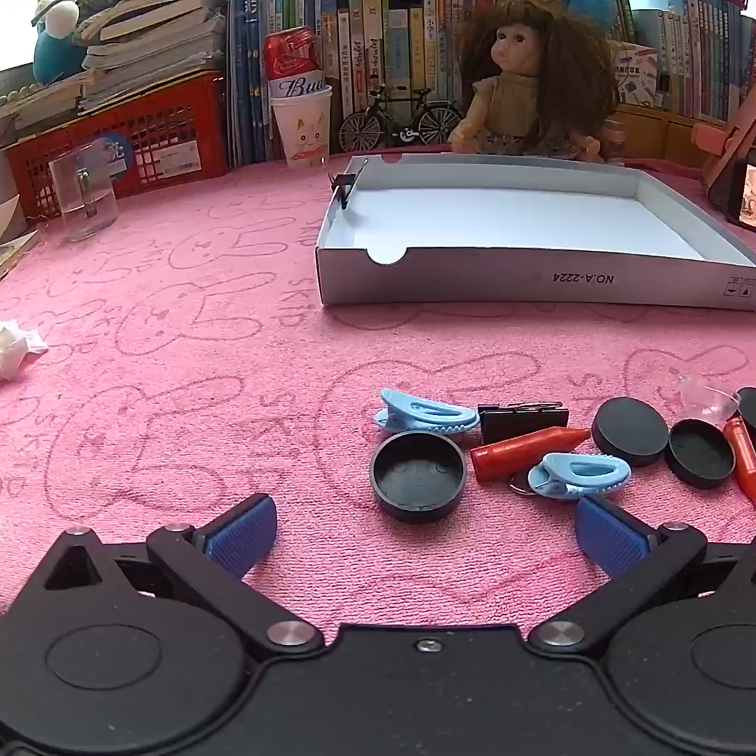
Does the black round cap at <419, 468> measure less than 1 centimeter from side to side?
No
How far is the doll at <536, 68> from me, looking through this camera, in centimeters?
42.9
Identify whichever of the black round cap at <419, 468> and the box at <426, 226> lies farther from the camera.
box
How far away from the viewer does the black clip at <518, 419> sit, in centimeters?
17.5
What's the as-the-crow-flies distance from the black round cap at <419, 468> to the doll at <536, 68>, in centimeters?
49.6
